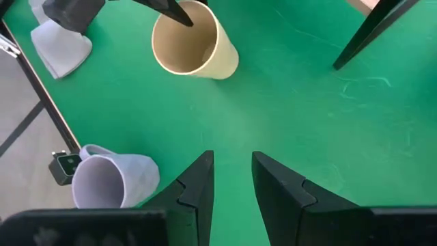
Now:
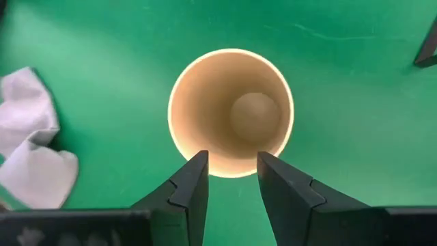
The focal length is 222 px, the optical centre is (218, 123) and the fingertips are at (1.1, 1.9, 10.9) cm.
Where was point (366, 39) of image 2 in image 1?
[315, 38]
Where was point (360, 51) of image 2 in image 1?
[307, 44]
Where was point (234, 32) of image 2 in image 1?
out of view
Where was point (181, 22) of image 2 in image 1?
out of view
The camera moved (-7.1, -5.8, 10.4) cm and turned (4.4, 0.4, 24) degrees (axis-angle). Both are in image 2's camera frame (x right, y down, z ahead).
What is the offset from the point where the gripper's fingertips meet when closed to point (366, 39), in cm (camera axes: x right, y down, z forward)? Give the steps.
Same point in image 1: (315, 38)
Lens distortion: small
With the camera's turn undone = (315, 38) rotated by (-4.4, -0.4, -24) degrees = (272, 26)
Parallax in x = 272 - 366 = -94 px
Pixels from centre = 272 - 218 = 54 px
Depth = (focal length · move right - pixels from centre · move ahead) / parallax = (222 · (-7.1) - 54 · 10.4) / (-94) = (-1576.2 - 561.6) / (-94) = -2137.8 / (-94) = 22.7 cm
Right of the camera ≈ 15.3 cm
Down from the camera ≈ -8.8 cm
Offset = (right, down, depth) - fingertips = (15.3, -8.8, 22.7) - (1.1, 1.9, 10.9) = (14.2, -10.7, 11.8) cm
Between the fingers? no
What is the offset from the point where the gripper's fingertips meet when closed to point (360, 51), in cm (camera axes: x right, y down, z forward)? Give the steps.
Same point in image 1: (307, 44)
Lens distortion: small
With the camera's turn undone = (307, 44) rotated by (-4.4, -0.4, -24) degrees = (268, 35)
Parallax in x = 268 - 360 = -92 px
Pixels from centre = 268 - 218 = 50 px
Depth = (focal length · move right - pixels from centre · move ahead) / parallax = (222 · (-7.1) - 50 · 10.4) / (-92) = (-1576.2 - 520) / (-92) = -2096.2 / (-92) = 22.8 cm
Right of the camera ≈ 14.7 cm
Down from the camera ≈ -7.5 cm
Offset = (right, down, depth) - fingertips = (14.7, -7.5, 22.8) - (1.1, 1.9, 10.9) = (13.6, -9.4, 11.9) cm
Between the fingers? no
